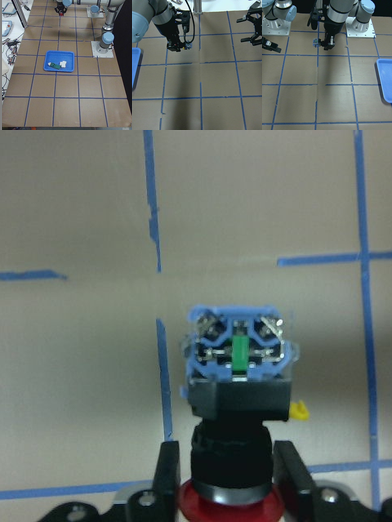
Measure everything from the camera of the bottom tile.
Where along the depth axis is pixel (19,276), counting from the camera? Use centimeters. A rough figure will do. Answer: 44 cm
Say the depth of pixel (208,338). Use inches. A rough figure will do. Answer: 5 in
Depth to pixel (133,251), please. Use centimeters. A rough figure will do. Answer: 44 cm
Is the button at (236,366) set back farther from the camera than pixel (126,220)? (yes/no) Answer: no
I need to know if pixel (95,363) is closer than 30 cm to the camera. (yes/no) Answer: no
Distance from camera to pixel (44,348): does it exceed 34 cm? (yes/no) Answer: yes
